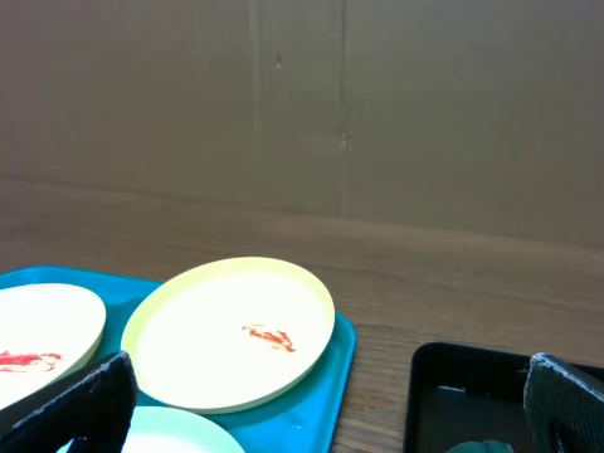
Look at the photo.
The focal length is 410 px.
Input: From the camera's point of view, how much farther is the surface at (364, 201) than the surface at (587, 313)?
A: 36.6 inches
B: 18.2 inches
C: 9.0 inches
Output: C
Input: From the camera's point of view, how much farther is the surface at (595, 254) than the surface at (169, 352)?
A: 2.1 inches
B: 6.3 inches
C: 3.6 inches
Output: B
Input: From the camera's point of view, how much farther is the surface at (186, 121) than the surface at (452, 188)?
A: 7.8 inches
B: 1.3 inches
C: 4.3 inches
D: 2.4 inches
Output: C
